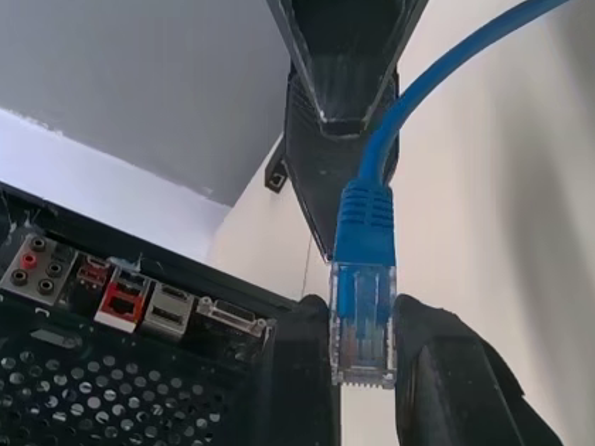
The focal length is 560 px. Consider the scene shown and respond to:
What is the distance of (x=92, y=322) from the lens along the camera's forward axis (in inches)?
9.70

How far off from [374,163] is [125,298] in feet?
0.666

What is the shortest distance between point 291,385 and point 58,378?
18.6 cm

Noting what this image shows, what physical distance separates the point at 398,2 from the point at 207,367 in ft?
0.669

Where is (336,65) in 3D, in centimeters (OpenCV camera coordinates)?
(0.6, -2.5, 9.0)

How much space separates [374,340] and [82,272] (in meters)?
0.217

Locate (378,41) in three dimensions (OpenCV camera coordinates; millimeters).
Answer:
(13, -29, 91)

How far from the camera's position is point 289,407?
0.206 ft

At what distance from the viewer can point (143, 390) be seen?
0.236 meters

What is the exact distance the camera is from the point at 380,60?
0.091 m

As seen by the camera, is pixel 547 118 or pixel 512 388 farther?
pixel 547 118

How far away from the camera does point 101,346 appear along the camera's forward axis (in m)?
0.240

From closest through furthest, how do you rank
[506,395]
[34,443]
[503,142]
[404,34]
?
1. [506,395]
2. [404,34]
3. [34,443]
4. [503,142]

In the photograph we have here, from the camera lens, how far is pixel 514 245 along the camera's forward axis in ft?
0.673

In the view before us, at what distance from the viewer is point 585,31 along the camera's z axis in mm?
224

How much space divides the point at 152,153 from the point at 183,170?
51 mm

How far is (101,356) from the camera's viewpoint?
0.237 m

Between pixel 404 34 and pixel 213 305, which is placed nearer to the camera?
pixel 404 34

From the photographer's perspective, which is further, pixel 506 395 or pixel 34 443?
pixel 34 443

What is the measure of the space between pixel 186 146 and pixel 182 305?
1.890 ft

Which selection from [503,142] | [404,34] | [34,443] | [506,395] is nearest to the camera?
[506,395]

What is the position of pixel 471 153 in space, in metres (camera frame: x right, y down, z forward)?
(0.081, -0.032, 0.263)

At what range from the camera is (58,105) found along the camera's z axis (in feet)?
2.610
